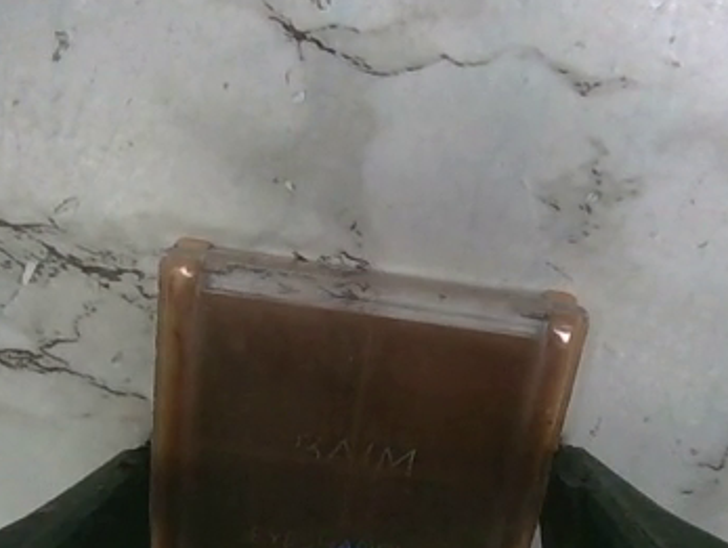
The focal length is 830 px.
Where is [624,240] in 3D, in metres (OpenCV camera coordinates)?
(0.043, -0.005, 0.134)

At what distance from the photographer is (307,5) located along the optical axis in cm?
12.6

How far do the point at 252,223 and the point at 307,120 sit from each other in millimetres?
19

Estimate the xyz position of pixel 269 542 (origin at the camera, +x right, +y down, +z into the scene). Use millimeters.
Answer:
(-16, 47, 139)

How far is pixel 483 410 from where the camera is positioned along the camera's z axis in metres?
0.131

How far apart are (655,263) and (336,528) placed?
7.0 cm

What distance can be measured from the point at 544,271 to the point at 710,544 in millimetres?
55

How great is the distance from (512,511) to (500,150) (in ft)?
0.197

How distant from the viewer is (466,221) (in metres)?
0.134

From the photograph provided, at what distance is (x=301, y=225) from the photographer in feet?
0.445

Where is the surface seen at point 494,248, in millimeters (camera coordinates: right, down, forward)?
(21, -4, 136)

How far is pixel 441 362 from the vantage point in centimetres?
12.9

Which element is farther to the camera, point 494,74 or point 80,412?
point 80,412

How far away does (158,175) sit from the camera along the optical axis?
13.4 cm

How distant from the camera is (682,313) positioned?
5.43 inches

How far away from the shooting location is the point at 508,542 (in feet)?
0.454

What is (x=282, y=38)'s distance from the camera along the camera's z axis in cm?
12.7

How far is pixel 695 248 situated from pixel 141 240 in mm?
91
